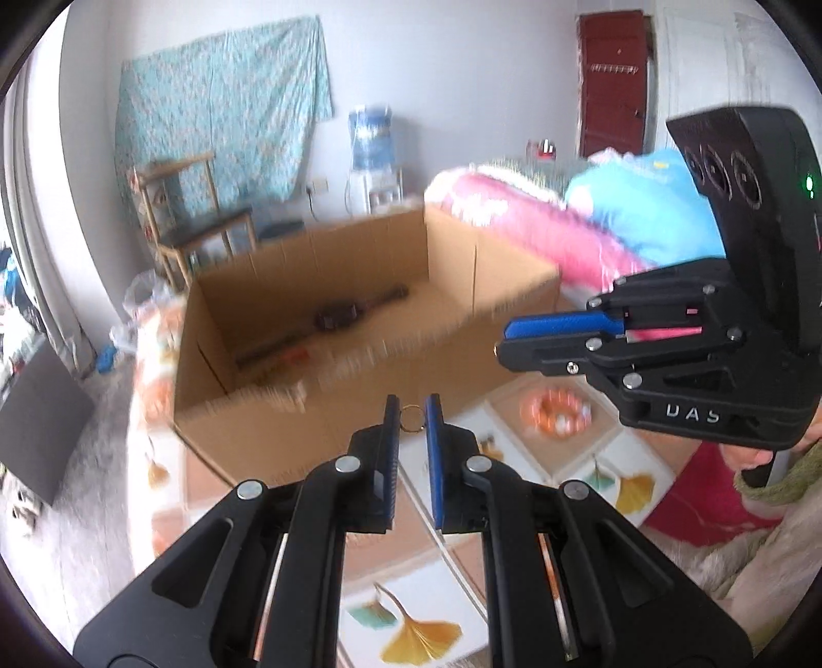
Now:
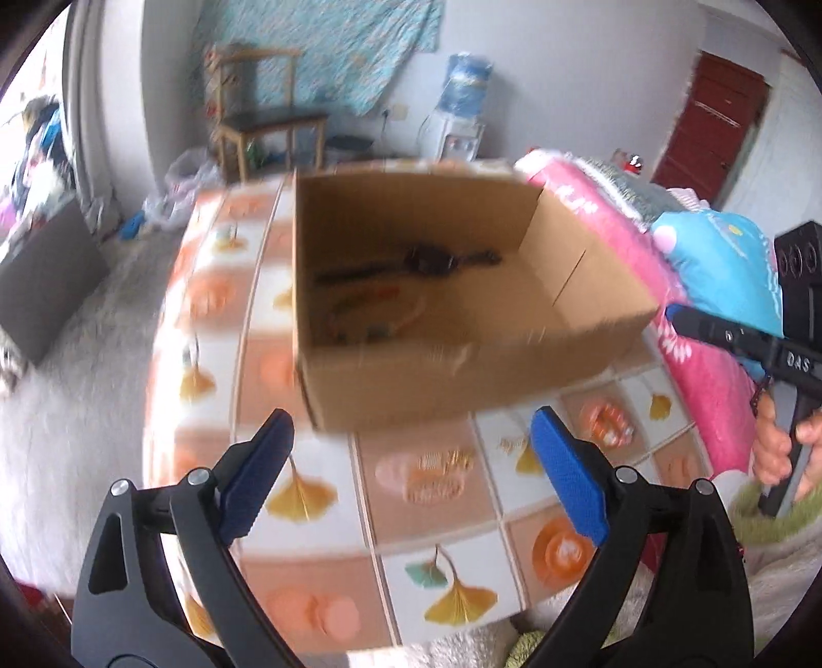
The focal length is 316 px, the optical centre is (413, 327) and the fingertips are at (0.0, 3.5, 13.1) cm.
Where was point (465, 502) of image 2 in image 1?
[398, 537]
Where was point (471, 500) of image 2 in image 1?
[405, 533]
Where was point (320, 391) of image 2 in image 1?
[204, 447]
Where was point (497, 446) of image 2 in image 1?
[420, 474]
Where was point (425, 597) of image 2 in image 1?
[377, 638]
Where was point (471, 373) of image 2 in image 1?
[336, 406]
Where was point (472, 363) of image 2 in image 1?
[321, 395]
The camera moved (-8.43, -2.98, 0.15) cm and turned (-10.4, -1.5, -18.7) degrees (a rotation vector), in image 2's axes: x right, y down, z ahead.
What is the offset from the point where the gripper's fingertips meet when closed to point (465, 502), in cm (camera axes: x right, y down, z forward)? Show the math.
In image 1: (398, 537)
Lens distortion: too large to triangulate
Depth by eye ≈ 20.6 cm
Right of the camera ≈ 3.8 cm
Down from the camera ≈ 13.0 cm
Offset = (right, down, depth) - fingertips = (3.8, 13.0, 20.6) - (0.0, 3.5, 13.1) = (3.8, 9.5, 7.5) cm
Between the fingers? no
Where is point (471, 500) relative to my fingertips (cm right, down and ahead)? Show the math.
In image 1: (405, 533)
Lens distortion: too large to triangulate
Depth by eye ≈ 20.8 cm
Right of the camera ≈ 4.4 cm
Down from the camera ≈ 13.0 cm
Offset = (right, down, depth) - fingertips = (4.4, 13.0, 20.8) - (0.0, 3.5, 13.1) = (4.4, 9.5, 7.7) cm
Between the fingers? no
